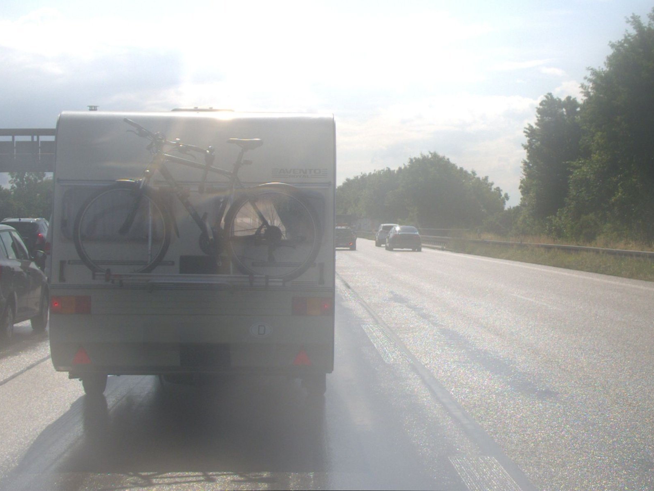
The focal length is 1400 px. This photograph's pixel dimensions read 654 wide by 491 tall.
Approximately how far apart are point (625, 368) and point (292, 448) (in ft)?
18.1

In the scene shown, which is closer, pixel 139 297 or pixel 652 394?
pixel 139 297

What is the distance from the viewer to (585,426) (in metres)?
10.5

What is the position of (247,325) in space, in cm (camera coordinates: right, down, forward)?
(-58, 59, 1026)

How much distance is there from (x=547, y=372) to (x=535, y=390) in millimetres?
1401

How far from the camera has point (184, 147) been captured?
9.94 m

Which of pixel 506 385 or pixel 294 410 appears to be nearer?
pixel 294 410

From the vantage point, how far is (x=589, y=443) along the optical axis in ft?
31.6

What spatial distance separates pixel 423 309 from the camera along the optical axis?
24.8 meters

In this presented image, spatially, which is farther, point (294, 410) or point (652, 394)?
point (652, 394)

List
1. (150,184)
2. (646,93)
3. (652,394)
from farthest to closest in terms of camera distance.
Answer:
(646,93)
(652,394)
(150,184)

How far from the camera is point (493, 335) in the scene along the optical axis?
748 inches

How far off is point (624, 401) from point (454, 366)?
292 cm

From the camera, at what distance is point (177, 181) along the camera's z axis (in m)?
10.0

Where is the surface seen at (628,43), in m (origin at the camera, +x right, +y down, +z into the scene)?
(12.04, -8.00, 55.95)

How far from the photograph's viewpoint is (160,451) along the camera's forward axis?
1005 centimetres

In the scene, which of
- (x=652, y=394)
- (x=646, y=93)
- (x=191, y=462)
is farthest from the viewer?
(x=646, y=93)

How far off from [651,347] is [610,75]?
3935cm

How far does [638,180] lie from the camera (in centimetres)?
6742

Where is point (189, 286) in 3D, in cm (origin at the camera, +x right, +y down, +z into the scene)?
(-96, 28, 981)

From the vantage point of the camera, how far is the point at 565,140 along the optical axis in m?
77.7

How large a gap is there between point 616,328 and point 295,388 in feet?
36.2

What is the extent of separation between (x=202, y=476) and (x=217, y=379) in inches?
93.5
